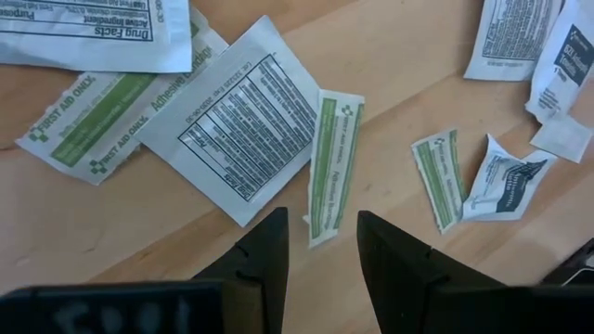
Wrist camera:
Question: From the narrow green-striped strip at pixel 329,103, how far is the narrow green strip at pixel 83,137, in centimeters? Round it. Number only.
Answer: 8

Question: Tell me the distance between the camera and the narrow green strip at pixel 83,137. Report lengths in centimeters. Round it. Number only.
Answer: 9

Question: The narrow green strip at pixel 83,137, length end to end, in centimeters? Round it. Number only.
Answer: 3

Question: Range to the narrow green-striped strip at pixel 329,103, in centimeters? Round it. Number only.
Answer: 11

